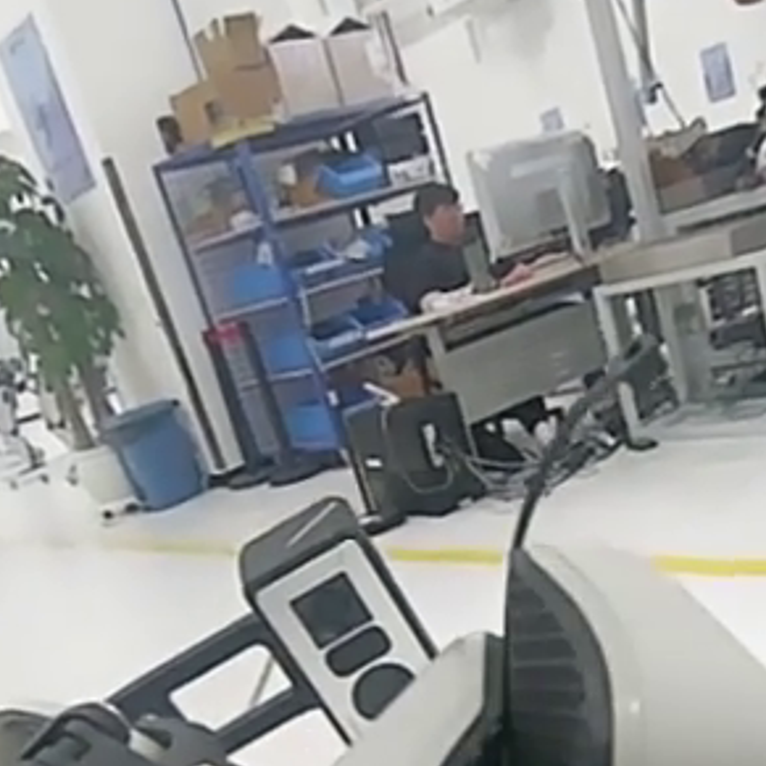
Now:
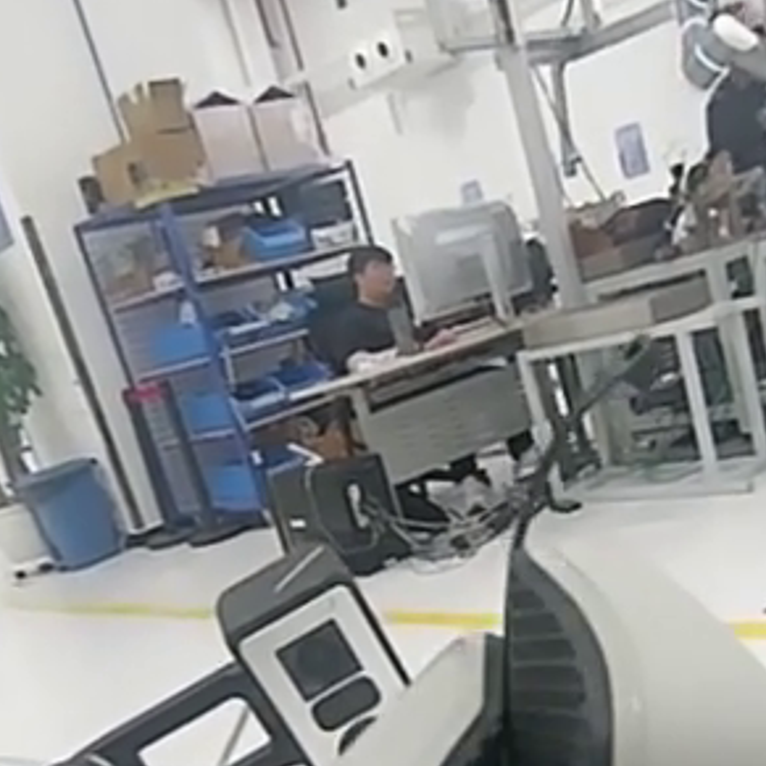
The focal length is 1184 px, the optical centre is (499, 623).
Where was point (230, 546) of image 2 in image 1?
[308, 485]
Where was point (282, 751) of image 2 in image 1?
[301, 696]
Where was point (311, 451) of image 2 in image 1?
[387, 391]
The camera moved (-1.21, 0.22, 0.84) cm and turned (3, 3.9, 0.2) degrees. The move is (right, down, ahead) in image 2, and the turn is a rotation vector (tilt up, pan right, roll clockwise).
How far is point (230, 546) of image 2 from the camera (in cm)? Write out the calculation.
Match in image 1: (308, 485)
Lens distortion: small
With the camera's turn undone = (308, 485) rotated by (-3, -3.9, -0.2) degrees = (225, 547)
Disparity in x = 225 − 230 = -5 px, too small to triangulate
Estimated depth ≈ 471.0 cm
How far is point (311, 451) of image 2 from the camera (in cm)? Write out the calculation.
Match in image 1: (387, 391)
Lens distortion: small
With the camera's turn undone = (387, 391) rotated by (-3, -3.9, -0.2) degrees = (306, 454)
Disparity in x = 306 − 311 = -5 px, too small to triangulate
Estimated depth ≈ 419.1 cm
